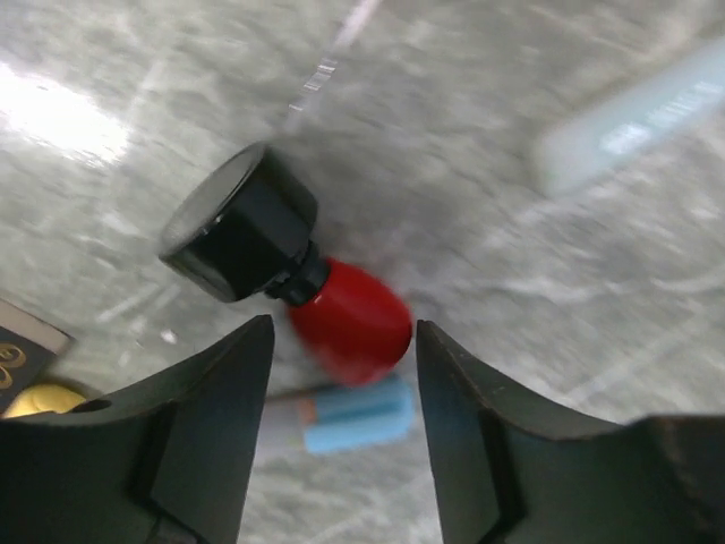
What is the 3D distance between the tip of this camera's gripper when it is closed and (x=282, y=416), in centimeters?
4.9

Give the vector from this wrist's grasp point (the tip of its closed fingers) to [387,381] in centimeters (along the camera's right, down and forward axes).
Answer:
(1.7, 2.6, 3.1)

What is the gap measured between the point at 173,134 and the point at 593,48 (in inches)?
5.25

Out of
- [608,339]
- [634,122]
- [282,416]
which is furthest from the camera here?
[608,339]

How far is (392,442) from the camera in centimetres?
20.5

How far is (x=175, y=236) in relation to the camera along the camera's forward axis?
11.5cm

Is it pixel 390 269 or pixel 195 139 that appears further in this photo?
pixel 390 269

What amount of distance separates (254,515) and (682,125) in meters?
0.24

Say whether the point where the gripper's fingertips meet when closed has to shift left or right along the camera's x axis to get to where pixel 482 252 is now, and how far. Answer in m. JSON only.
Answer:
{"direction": "right", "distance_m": 0.052}

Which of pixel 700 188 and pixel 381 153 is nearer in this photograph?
pixel 381 153

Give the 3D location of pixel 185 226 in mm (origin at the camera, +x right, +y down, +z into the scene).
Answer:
(-45, -13, 114)

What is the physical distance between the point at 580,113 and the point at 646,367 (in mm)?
143

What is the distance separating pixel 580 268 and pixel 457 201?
0.07 metres

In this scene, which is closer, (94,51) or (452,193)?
(94,51)

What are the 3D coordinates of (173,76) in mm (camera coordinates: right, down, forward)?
(-51, -54, 120)

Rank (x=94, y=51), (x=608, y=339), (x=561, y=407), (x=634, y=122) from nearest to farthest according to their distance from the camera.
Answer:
(x=561, y=407)
(x=94, y=51)
(x=634, y=122)
(x=608, y=339)

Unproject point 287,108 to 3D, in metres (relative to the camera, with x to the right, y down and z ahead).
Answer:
(-0.022, -0.049, 0.130)

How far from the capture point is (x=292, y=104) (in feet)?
0.43

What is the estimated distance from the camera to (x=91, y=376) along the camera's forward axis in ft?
0.51

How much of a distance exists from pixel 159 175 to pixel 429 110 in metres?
0.09

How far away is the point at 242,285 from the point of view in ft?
0.37

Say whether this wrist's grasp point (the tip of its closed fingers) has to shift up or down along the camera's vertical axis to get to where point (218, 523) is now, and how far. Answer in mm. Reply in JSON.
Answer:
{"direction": "down", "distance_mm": 38}

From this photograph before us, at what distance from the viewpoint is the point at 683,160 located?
168 millimetres

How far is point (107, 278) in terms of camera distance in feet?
0.47

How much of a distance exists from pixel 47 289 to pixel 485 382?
0.14 metres

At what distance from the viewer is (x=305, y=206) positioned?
4.62 inches

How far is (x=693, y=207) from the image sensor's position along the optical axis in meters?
0.18
